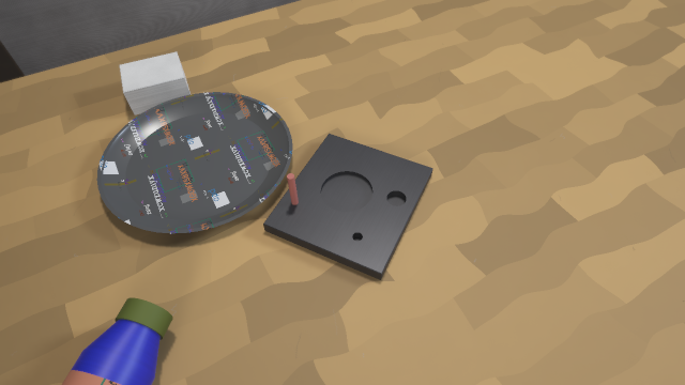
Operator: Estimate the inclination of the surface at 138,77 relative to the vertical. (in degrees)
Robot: Around 90°
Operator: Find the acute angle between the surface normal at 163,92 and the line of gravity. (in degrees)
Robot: Around 90°
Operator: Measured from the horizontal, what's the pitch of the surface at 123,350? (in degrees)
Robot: Around 31°
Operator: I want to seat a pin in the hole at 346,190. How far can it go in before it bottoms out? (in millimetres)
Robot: Around 4 millimetres
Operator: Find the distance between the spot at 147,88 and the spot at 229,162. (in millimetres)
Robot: Around 111 millimetres
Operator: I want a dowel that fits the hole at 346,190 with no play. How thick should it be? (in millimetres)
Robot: Around 41 millimetres
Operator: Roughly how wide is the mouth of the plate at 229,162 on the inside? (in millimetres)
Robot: Around 154 millimetres
